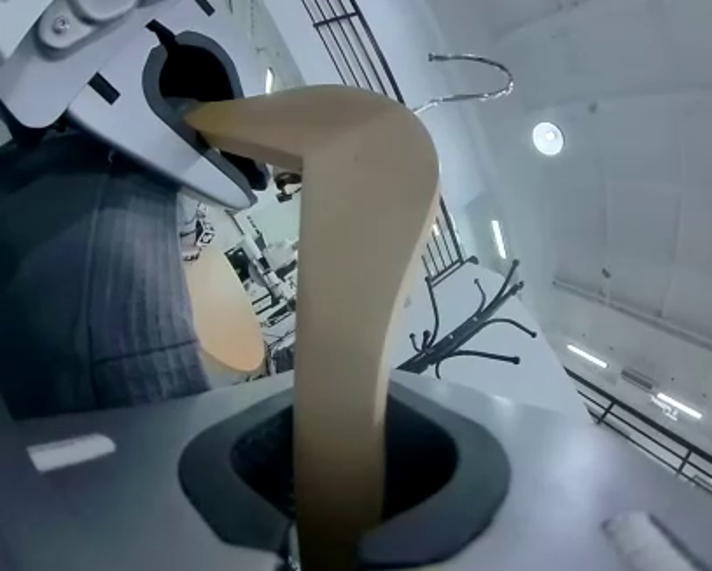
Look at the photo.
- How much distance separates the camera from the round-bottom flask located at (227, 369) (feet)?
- Not found.
- depth of the spot at (380, 25)
(Unit: feet)
- Approx. 10.5 feet.
- The black coat rack located at (478, 317) is less than 6 feet from camera, true? Yes or no?
- Yes.
